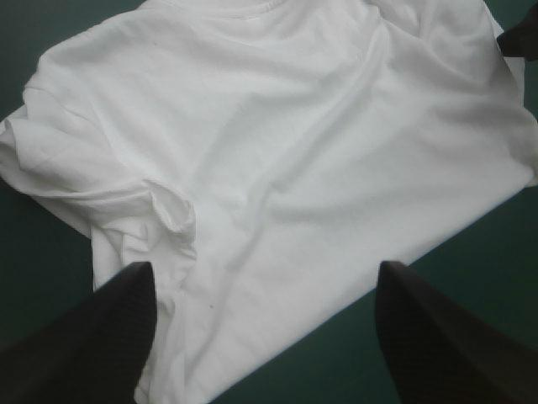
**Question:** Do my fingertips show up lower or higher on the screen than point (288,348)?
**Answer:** The fingertips are higher in the picture.

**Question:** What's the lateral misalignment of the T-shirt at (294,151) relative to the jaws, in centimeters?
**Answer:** 2.5 cm to the right, approximately.

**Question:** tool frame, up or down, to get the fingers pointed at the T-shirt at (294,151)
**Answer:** Move the gripper down.

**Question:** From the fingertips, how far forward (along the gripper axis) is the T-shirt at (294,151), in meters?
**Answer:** 0.242 m ahead.

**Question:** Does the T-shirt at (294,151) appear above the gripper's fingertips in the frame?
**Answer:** Yes.

